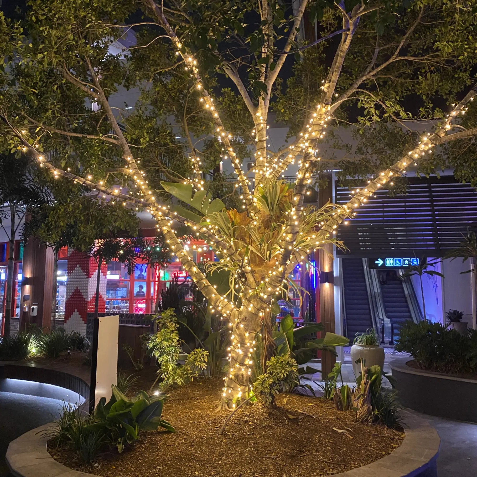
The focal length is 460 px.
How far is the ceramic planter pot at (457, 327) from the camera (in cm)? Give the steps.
Edges: (447, 326), (467, 328)
Actual span ≈ 37.5 cm
Span in pixels = √((467 − 447)² + (328 − 326)²) = 20 px
Distance from the camera = focal length × actual span ÷ span in pixels = 460 × 37.5 ÷ 20 = 862.5 cm
